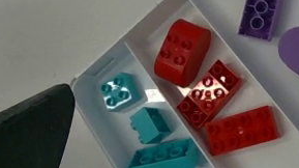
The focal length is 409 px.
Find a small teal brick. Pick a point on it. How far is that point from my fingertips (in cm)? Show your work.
Where the fingertips would meet: pixel (187, 96), depth ≈ 14.9 cm
Small teal brick: pixel (150, 126), depth ≈ 39.3 cm
Ahead = object depth - fingertip depth = 39.3 - 14.9 = 24.4 cm
Right of the fingertips ≈ -4.4 cm
Down from the fingertips ≈ 5.9 cm
Straight-line distance = sqrt(ahead^2 + right^2 + down^2) = sqrt(24.4^2 + (-4.4)^2 + 5.9^2) = 25.5 cm
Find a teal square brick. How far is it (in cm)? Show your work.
Position in the image: (116, 92)
Opposite edges: (103, 99), (136, 84)
Apparent span = sqrt((136 - 103)^2 + (99 - 84)^2) = 36 px
Actual span ≈ 3.7 cm
Distance = focal length * actual span / apparent span = 409 * 3.7 / 36 = 42.0 cm
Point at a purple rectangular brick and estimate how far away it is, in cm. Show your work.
Position in the image: (261, 2)
Opposite edges: (245, 2), (279, 10)
Apparent span = sqrt((279 - 245)^2 + (10 - 2)^2) = 35 px
Actual span ≈ 3.4 cm
Distance = focal length * actual span / apparent span = 409 * 3.4 / 35 = 39.7 cm
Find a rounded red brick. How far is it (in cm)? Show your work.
Position in the image: (181, 51)
Opposite edges: (169, 82), (195, 25)
Apparent span = sqrt((195 - 169)^2 + (82 - 25)^2) = 63 px
Actual span ≈ 6.2 cm
Distance = focal length * actual span / apparent span = 409 * 6.2 / 63 = 40.3 cm
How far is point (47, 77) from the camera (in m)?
0.49
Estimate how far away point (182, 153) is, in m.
0.38
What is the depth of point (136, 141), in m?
0.43
